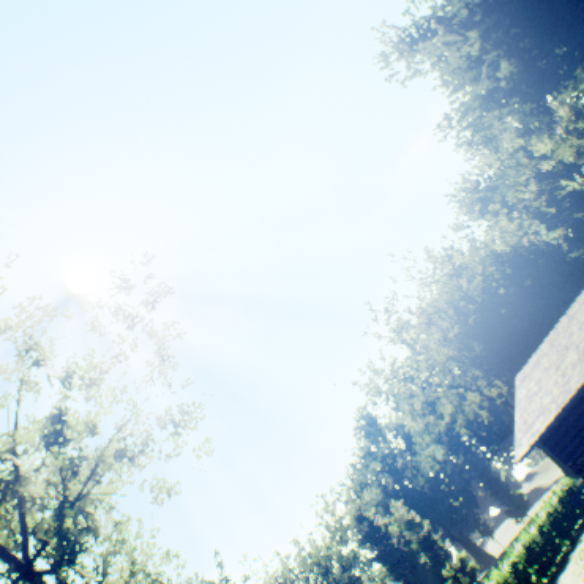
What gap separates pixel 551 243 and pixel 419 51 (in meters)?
20.1

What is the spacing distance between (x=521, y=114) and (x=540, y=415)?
24292mm

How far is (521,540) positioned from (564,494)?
32.2 feet

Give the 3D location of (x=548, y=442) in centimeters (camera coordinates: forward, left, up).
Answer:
(1916, -880, -491)

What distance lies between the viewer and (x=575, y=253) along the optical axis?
4515 cm

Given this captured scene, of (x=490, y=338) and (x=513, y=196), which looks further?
(x=513, y=196)

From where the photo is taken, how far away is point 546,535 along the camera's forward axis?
38.6 metres

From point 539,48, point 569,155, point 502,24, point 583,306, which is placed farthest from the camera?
point 569,155

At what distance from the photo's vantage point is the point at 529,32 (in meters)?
35.6

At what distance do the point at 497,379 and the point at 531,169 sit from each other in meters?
23.1

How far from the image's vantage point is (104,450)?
1999 centimetres

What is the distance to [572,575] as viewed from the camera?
97.7 feet

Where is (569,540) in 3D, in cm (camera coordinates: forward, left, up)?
(3983, -1915, -1666)

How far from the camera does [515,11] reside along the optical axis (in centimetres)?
3390

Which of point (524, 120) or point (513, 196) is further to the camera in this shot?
point (513, 196)

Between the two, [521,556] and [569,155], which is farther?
[569,155]

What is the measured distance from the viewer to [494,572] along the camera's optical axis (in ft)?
112

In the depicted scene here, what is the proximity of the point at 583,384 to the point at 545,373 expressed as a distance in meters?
3.90

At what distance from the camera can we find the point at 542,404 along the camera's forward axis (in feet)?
63.3

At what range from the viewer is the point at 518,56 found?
36068mm

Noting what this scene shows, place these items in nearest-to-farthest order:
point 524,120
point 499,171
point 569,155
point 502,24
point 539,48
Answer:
point 539,48 → point 524,120 → point 502,24 → point 569,155 → point 499,171

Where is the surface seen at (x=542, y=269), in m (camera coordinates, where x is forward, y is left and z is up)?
(40.79, -19.30, 2.33)

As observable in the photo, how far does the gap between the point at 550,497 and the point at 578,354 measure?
28958mm
